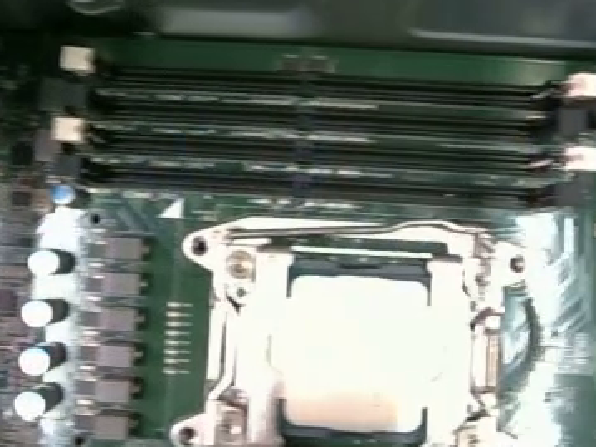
What's the camera depth reading for the cpu cover @ (498,346)? Write numbers in words. One hundred eighty-nine millimetres.
Checking: how far is the surface at (309,331) from my camera right now? Write numbers in words. One hundred eighty-seven millimetres.
Q: distance between the surface at (181,115) and the cpu cover @ (498,346)? Write numbers in words. One hundred fifteen millimetres.
need distance the surface at (309,331) to the surface at (289,358)
Write numbers in words. Nine millimetres.
the depth at the surface at (289,358)? Write numbers in words. One hundred eighty-seven millimetres.
depth of the surface at (387,205)
Write numbers in words. One hundred ninety-six millimetres.
